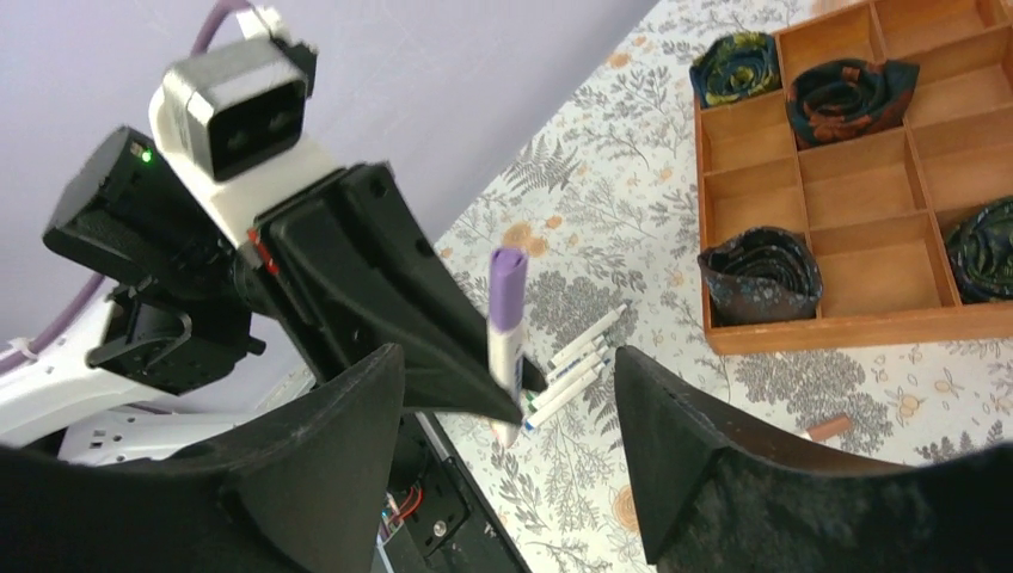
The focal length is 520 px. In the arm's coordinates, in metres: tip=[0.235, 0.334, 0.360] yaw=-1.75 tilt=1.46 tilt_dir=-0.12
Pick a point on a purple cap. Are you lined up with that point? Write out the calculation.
Purple cap: at (508, 265)
Spot straight below the gripper: (748, 518)
Error right in the image ~ 0.000 m
Error up in the image ~ 0.030 m
Image right, in the arm's axes = (cos(yaw), sin(yaw)) = (cos(-1.75), sin(-1.75)) = (-0.178, -0.984)
Image up, in the arm's axes = (-sin(yaw), cos(yaw)) = (0.984, -0.178)
Move = error right * image right + error up * image up = 0.000 * (-0.178, -0.984) + 0.030 * (0.984, -0.178) = (0.030, -0.005) m
New position = tip + move = (0.235, 0.334) + (0.030, -0.005) = (0.265, 0.329) m
Distance to move = sqrt(0.030**2 + (-0.005)**2) = 0.030 m
Lined up (within 0.02 m)? 0.030 >= 0.02, so no
